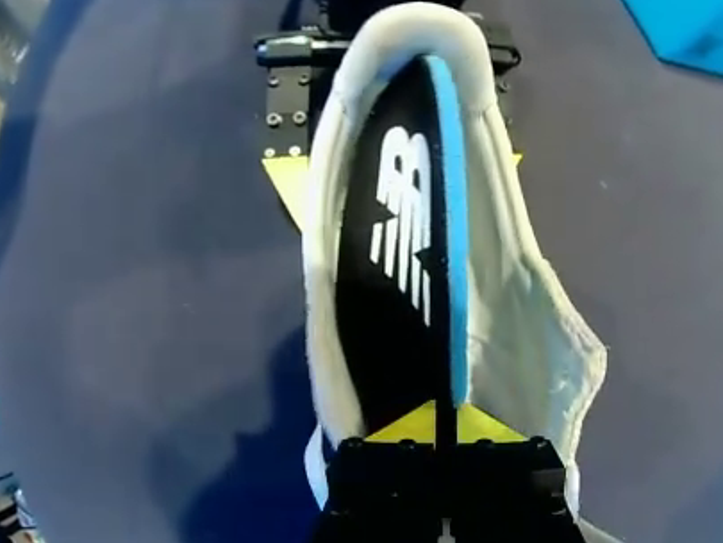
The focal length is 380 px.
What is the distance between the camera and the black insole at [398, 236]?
4.2 inches.
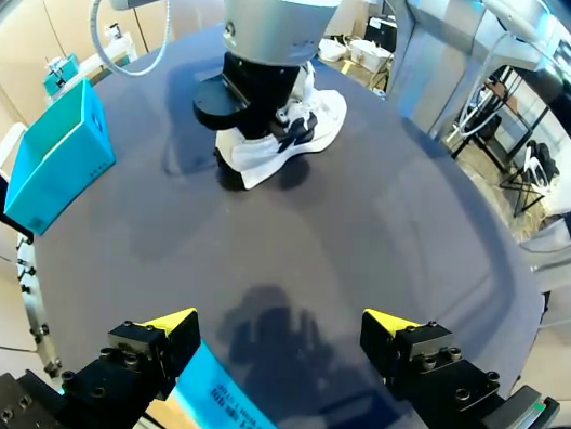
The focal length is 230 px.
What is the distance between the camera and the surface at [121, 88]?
22.1 inches.
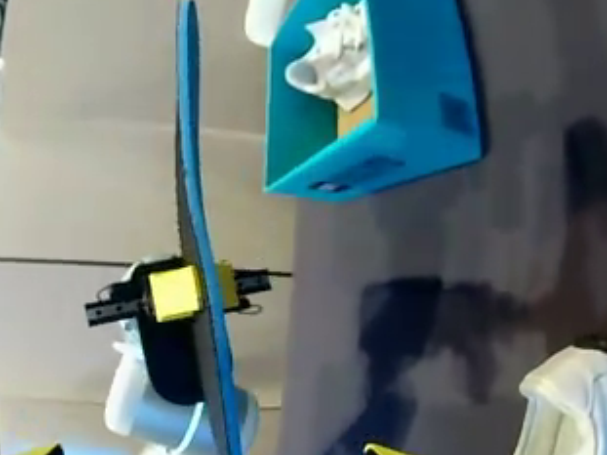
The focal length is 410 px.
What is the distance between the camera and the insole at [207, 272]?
6.3 inches.
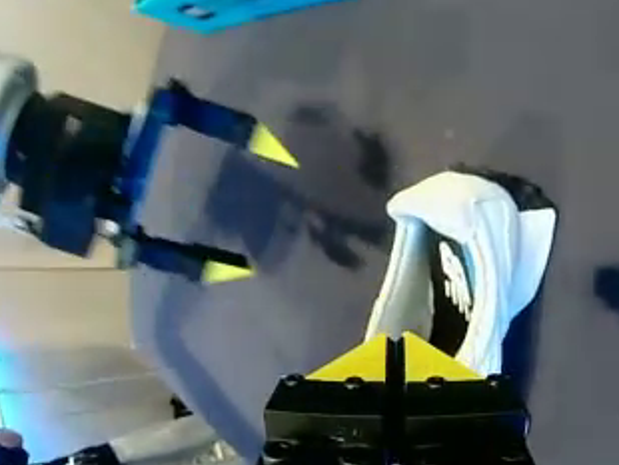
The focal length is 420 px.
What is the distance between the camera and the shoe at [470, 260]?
9.0 inches.
